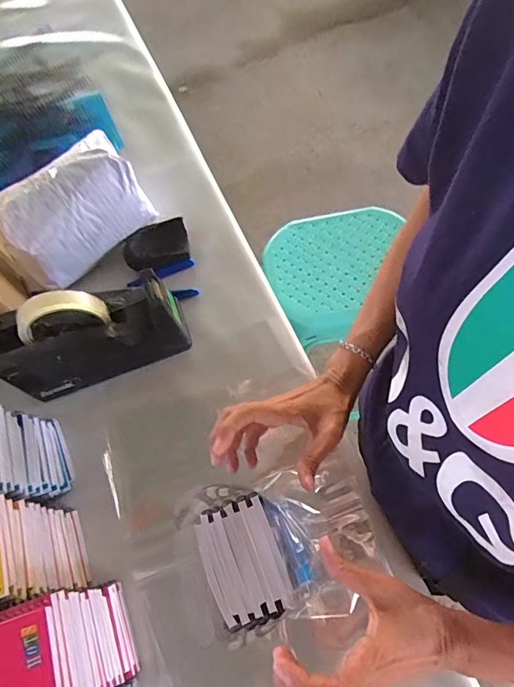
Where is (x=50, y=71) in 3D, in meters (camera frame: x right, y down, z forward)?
(-0.330, -0.430, 0.815)

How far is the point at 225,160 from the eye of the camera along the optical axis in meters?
1.690

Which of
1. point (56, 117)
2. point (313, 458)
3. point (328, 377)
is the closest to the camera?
point (313, 458)

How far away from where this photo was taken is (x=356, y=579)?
310mm

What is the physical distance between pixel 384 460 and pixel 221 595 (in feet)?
0.597

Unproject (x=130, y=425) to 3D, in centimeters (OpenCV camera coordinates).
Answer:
(-15.1, 10.3, 53.6)

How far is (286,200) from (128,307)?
4.198 ft

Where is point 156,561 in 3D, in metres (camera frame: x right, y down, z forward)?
(-0.107, 0.235, 0.453)

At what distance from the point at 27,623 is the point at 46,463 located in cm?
19.1

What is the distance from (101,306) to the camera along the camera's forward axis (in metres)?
0.504

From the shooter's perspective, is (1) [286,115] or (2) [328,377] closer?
(2) [328,377]

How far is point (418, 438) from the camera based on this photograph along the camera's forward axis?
0.310 m

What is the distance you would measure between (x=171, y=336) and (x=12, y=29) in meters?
0.704

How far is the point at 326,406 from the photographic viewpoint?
0.408 meters

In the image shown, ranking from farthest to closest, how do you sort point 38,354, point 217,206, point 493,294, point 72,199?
point 217,206
point 72,199
point 38,354
point 493,294

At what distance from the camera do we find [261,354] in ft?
1.809

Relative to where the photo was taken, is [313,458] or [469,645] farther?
[313,458]

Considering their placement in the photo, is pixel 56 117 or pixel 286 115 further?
pixel 286 115

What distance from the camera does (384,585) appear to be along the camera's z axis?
0.306m

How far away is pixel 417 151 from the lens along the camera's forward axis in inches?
14.57

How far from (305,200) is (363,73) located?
0.566 meters

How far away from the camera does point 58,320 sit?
0.494 m

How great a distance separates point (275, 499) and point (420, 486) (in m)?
0.185
